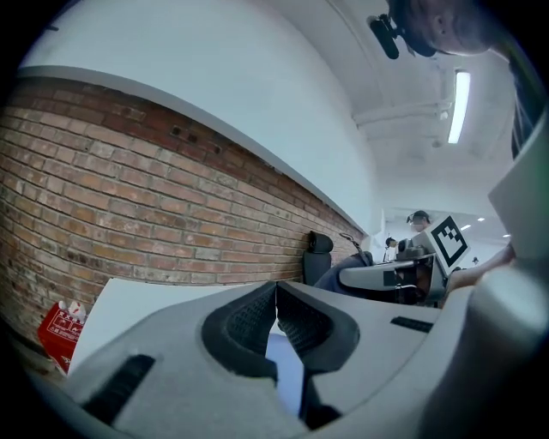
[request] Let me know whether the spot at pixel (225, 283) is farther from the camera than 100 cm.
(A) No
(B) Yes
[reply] A
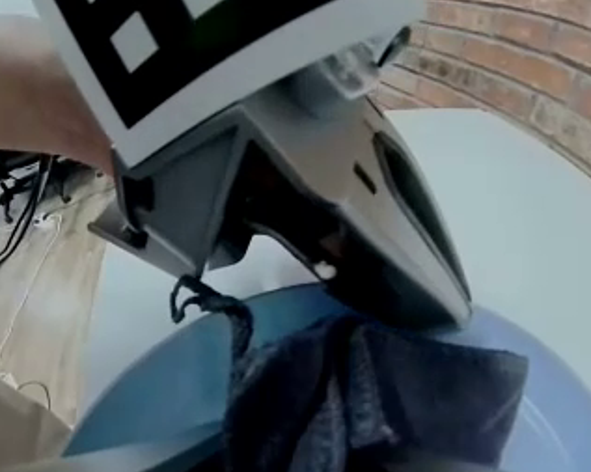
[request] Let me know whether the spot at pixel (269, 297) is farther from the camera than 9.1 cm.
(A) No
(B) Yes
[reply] B
